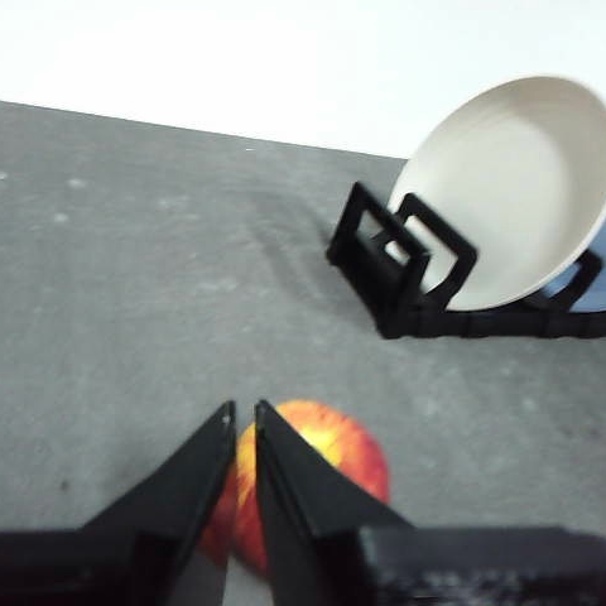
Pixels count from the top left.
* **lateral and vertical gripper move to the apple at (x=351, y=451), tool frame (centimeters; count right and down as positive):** 4.6, 7.8
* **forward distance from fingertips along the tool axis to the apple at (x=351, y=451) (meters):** 0.109
